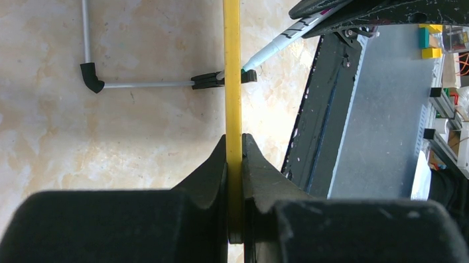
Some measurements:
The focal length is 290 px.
The gap from the gripper tips to the white marker is around 10.1 cm.
The gap from the gripper tips to the yellow strip is around 5.2 cm.
